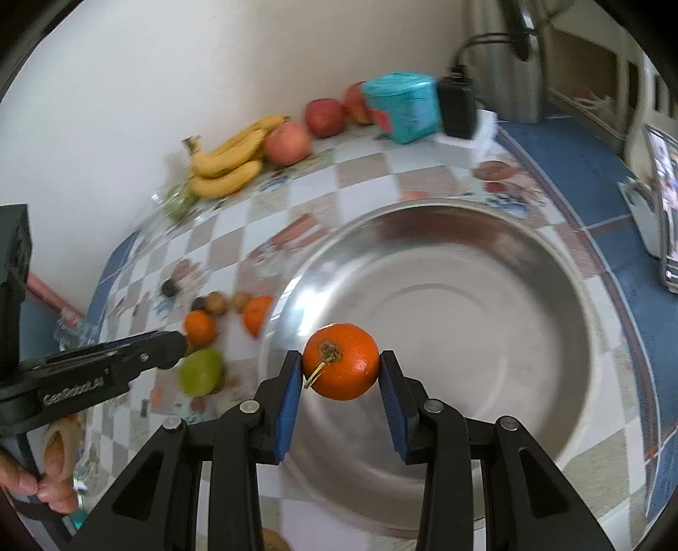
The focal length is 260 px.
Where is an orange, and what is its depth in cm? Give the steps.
Pixel: (347, 351)
Edge pixels: (302, 361), (379, 361)
Apparent size = 379 − 302 = 77 px
Real size ≈ 3.4 cm
Depth = focal length × real size ÷ apparent size = 260 × 3.4 ÷ 77 = 11.5 cm
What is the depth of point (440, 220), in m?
0.194
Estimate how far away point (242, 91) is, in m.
0.365
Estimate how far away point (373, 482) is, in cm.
13.4
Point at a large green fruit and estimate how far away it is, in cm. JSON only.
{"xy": [201, 370], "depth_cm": 20.4}
